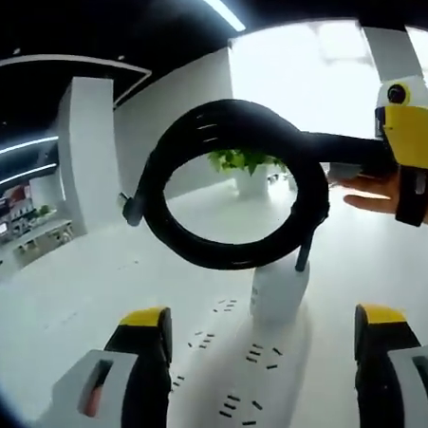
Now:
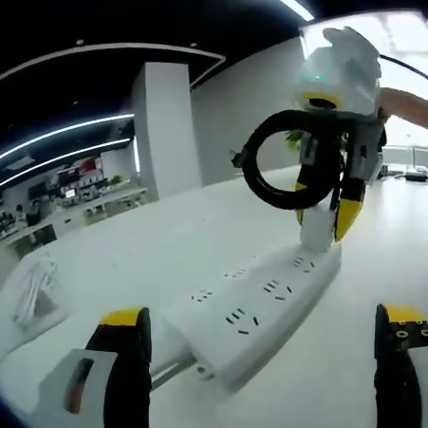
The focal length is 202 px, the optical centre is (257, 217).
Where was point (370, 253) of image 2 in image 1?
[340, 300]
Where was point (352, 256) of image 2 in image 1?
[319, 310]
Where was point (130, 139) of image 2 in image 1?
[56, 165]
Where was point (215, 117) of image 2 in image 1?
[138, 136]
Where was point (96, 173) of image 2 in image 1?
[25, 203]
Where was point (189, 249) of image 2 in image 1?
[107, 318]
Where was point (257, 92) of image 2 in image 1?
[181, 108]
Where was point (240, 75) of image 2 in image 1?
[165, 91]
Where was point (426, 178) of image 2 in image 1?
hidden
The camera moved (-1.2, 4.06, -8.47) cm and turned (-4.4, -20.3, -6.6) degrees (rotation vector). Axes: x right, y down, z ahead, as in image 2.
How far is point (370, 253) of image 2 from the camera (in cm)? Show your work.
In image 1: (340, 300)
Lens distortion: too large to triangulate
Depth by eye ≈ 24.5 cm
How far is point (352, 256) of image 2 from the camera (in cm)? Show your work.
In image 1: (319, 310)
Lens distortion: too large to triangulate
Depth by eye ≈ 24.8 cm
